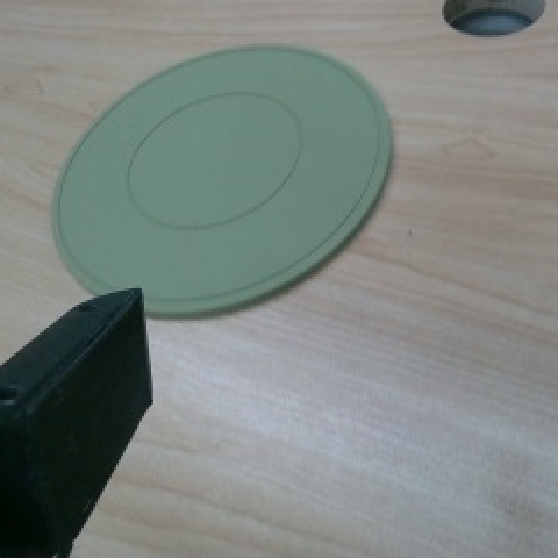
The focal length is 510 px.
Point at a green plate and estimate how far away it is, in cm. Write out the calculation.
Location: (222, 184)
Edge pixels: (64, 259), (380, 101)
Apparent size = √((380 - 64)² + (259 - 101)²) = 353 px
Actual size ≈ 15.9 cm
Distance from the camera = focal length × actual size / apparent size = 510 × 15.9 / 353 = 23.0 cm
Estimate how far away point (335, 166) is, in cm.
22.0
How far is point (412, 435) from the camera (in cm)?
15.9
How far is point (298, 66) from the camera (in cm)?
26.0
